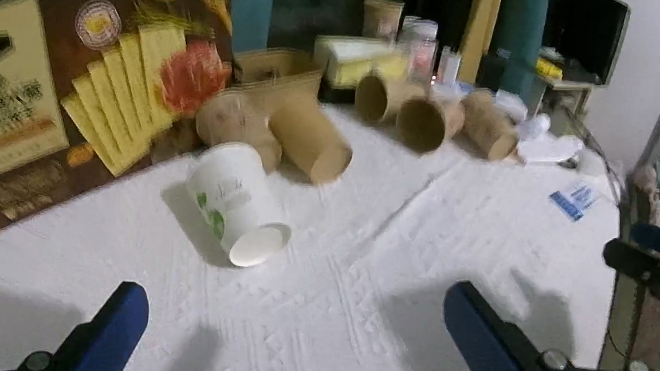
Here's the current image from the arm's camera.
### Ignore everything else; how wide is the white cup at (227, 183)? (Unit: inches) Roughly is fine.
2in

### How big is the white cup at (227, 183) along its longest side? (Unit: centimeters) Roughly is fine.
10cm

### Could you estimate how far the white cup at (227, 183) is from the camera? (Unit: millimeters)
280mm

